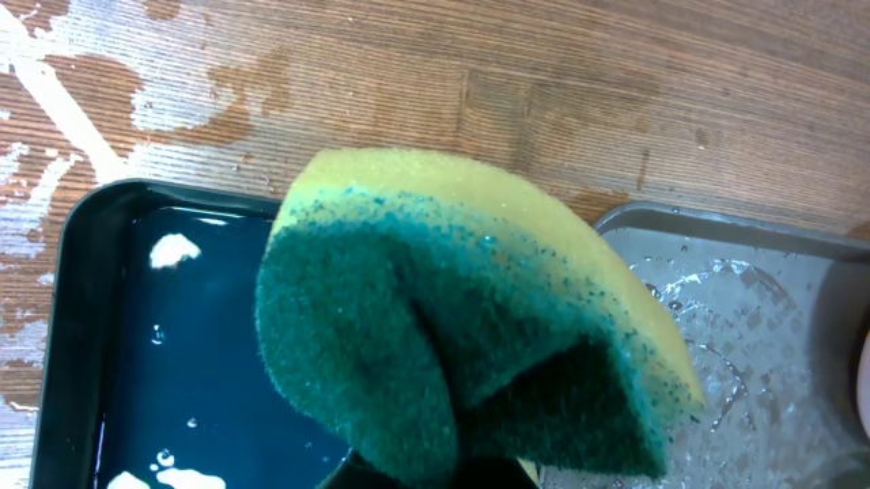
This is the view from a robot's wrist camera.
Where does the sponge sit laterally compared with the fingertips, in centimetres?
left by 0.2 cm

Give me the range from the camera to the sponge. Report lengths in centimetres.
6.2 cm

